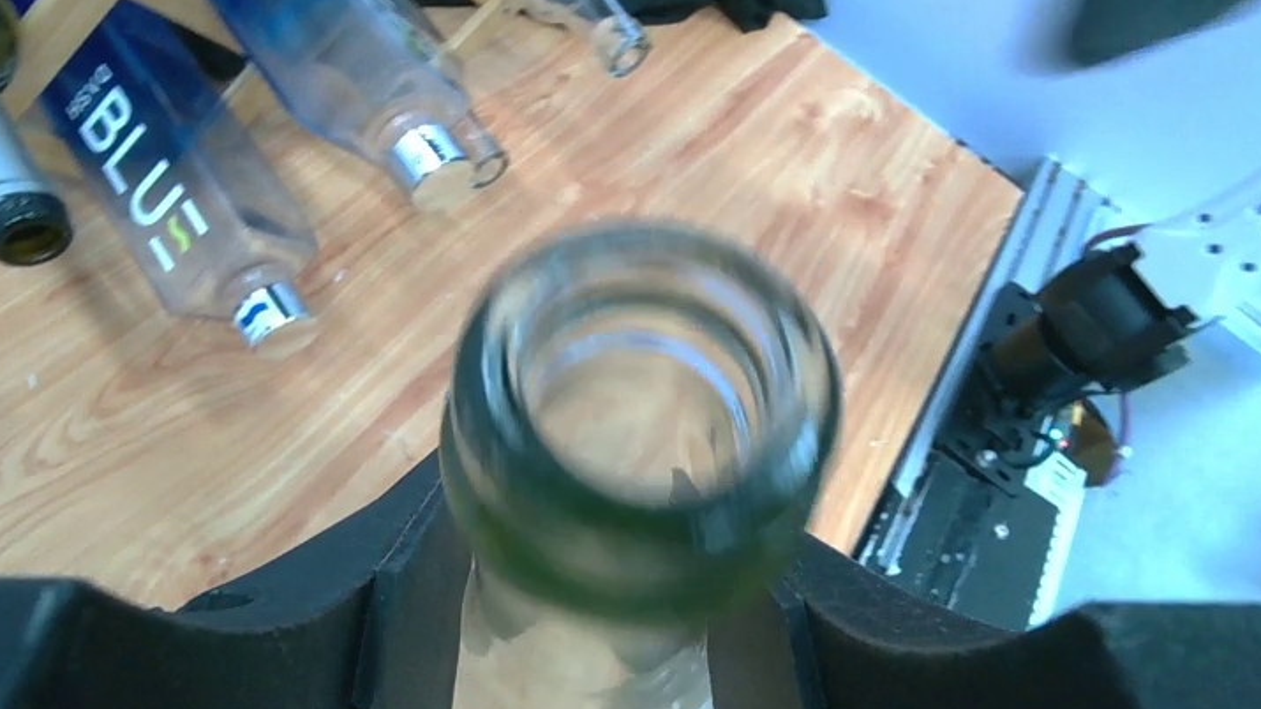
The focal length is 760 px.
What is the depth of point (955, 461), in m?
0.54
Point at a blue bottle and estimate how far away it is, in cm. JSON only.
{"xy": [207, 214], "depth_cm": 34.0}
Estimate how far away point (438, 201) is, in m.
0.34
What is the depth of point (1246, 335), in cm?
71.7
